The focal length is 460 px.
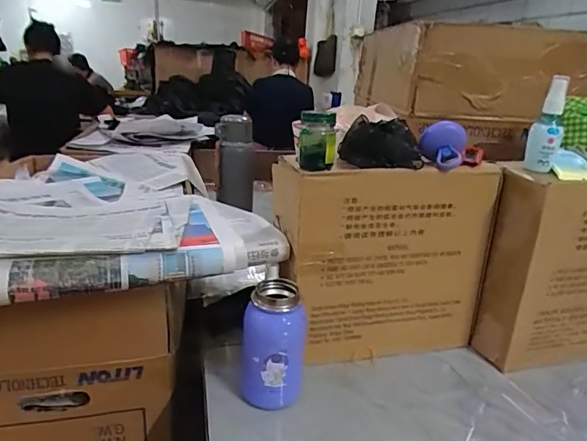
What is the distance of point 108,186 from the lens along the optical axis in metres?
0.919

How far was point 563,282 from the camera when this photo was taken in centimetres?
61.7

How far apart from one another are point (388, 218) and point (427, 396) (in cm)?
23.0

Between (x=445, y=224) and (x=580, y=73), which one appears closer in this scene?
(x=445, y=224)

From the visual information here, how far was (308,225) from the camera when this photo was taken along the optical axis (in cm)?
56.1

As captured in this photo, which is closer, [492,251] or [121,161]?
[492,251]

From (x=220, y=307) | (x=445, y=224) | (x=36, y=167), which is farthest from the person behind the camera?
(x=36, y=167)

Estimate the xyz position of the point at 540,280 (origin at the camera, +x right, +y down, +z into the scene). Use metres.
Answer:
(0.325, 0.079, 0.604)

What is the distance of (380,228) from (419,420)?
235 millimetres

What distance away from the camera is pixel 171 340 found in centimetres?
64.9

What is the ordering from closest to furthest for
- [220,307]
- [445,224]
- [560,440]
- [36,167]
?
[560,440], [445,224], [220,307], [36,167]

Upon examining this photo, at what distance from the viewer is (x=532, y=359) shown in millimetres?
655

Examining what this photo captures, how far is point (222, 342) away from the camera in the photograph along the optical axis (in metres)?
0.674

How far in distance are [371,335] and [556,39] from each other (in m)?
0.585

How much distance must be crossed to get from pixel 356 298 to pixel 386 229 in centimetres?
10.3

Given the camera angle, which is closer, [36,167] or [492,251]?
[492,251]

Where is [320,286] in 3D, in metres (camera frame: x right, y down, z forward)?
(0.035, 0.085, 0.596)

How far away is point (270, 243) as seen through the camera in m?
0.587

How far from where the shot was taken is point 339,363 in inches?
25.49

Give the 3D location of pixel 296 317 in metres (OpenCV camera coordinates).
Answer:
(0.004, 0.110, 0.523)

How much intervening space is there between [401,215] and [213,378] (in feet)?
1.055

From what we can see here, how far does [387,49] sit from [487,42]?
0.274 meters

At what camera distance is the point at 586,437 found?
0.527 meters
